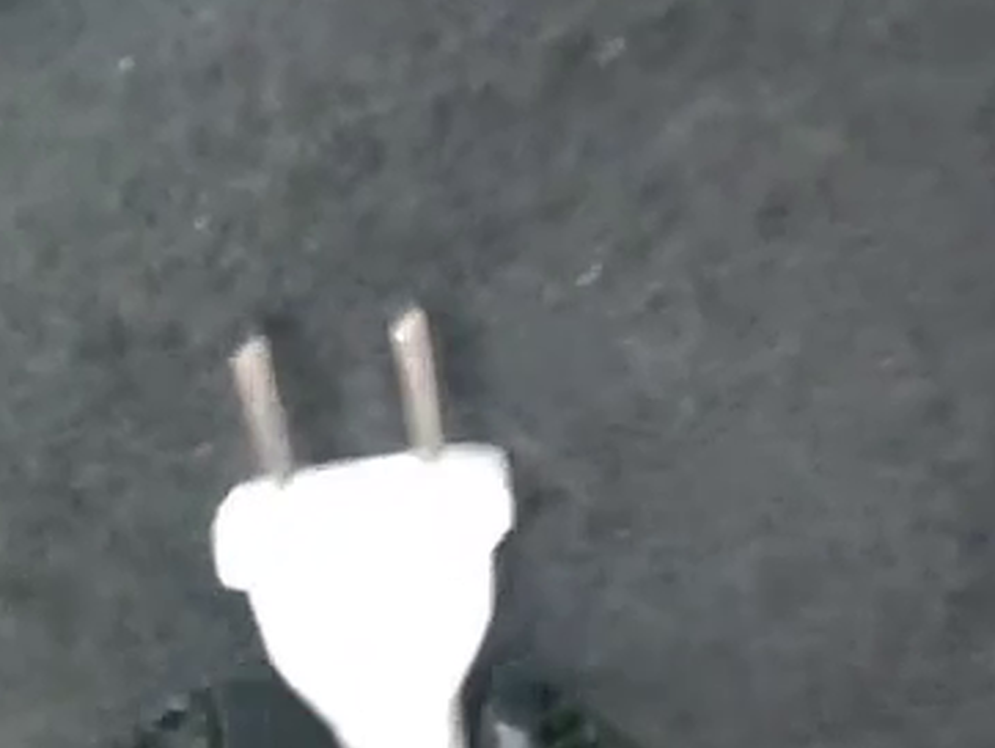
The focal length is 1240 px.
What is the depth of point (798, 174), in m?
0.099
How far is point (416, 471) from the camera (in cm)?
10.7
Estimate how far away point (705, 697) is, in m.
0.121
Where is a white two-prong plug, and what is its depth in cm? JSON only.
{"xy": [364, 556], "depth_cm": 10.5}
